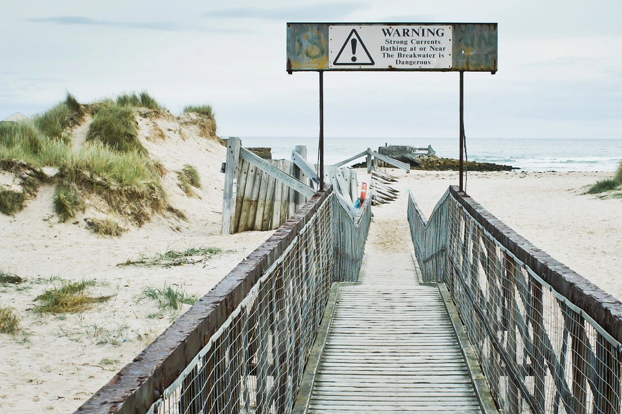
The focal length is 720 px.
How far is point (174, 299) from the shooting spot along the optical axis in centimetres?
904

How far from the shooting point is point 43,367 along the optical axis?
707cm

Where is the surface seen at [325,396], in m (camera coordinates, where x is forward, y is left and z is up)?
(4.83, -0.10, -1.28)

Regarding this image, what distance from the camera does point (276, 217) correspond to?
15485mm

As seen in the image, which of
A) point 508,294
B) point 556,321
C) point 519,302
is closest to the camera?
point 556,321

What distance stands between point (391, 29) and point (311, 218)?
346 centimetres

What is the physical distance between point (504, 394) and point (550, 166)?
58.4 metres

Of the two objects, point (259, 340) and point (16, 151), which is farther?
point (16, 151)

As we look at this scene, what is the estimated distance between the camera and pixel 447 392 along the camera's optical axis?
4830mm

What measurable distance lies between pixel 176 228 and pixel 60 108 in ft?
21.3

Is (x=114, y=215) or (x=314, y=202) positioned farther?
(x=114, y=215)

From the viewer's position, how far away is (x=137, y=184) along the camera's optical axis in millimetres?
16814

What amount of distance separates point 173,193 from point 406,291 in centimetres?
1207

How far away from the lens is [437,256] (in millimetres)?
9372

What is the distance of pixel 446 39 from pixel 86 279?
6.22 metres

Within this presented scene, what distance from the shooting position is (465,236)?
21.6ft

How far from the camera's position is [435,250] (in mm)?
9623

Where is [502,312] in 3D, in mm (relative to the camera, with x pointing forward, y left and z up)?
(4692, -1282, -709)

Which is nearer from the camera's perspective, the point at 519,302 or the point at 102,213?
the point at 519,302

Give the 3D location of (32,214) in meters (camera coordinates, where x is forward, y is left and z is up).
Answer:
(15.16, 5.62, -0.17)

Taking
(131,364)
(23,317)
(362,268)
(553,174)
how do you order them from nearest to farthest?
(131,364) → (23,317) → (362,268) → (553,174)

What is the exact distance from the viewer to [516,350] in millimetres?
4187

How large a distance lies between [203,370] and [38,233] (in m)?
13.0
